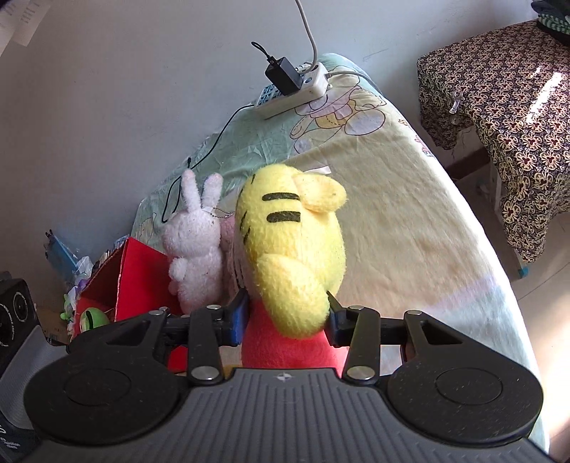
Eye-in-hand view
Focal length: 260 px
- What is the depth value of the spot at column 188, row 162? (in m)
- 0.695 m
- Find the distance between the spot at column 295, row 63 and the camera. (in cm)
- 56.6 cm
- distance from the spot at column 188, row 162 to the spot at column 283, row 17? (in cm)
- 45.9 cm
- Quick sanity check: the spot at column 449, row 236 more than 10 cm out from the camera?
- Yes
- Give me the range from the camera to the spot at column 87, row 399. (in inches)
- 1.5 in
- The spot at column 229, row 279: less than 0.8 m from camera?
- Yes
